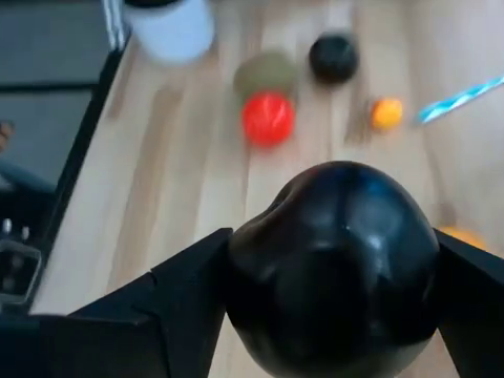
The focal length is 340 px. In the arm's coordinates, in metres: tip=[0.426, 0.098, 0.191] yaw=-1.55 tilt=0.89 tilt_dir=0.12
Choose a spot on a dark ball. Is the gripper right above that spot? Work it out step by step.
Dark ball: pixel (332, 267)
Where the gripper would land: (333, 246)
Error right in the picture ~ 0.001 m
Error up in the picture ~ -0.016 m
Picture right, in the arm's axes = (cos(yaw), sin(yaw)) = (cos(-1.55), sin(-1.55)) = (0.021, -1.000)
Picture up, in the arm's axes = (-sin(yaw), cos(yaw)) = (1.000, 0.021)
Move = error right * picture right + error up * picture up = 0.001 * (0.021, -1.000) + (-0.016) * (1.000, 0.021) = (-0.016, -0.001) m
Target = tip + move = (0.426, 0.098) + (-0.016, -0.001) = (0.410, 0.097) m
Distance to move = sqrt((-0.016)**2 + (-0.001)**2) = 0.016 m
Lined up (within 0.02 m)? 0.016 < 0.02, so yes
